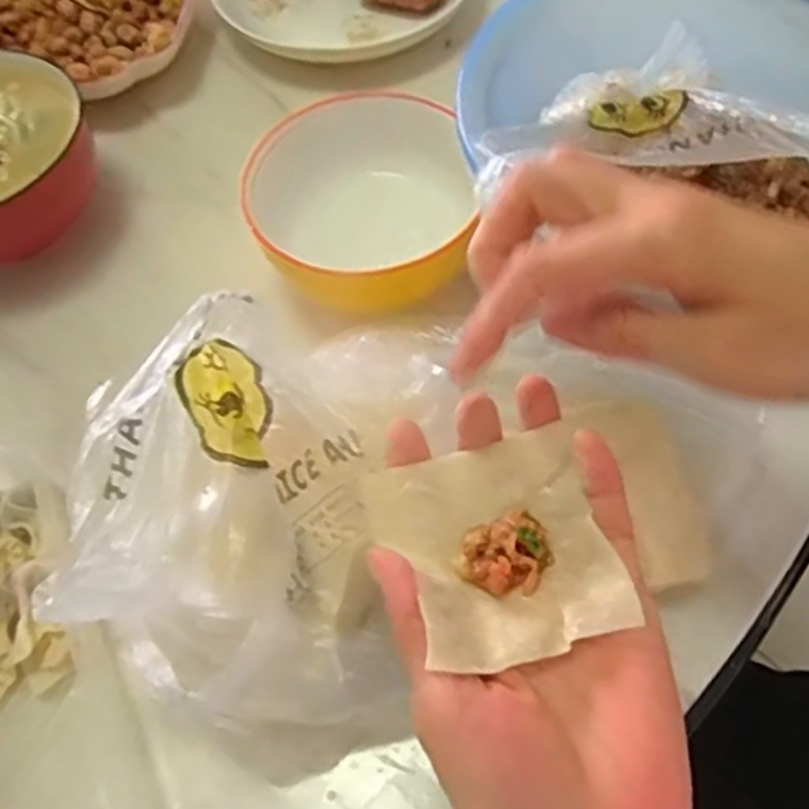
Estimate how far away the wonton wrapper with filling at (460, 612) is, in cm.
28.5
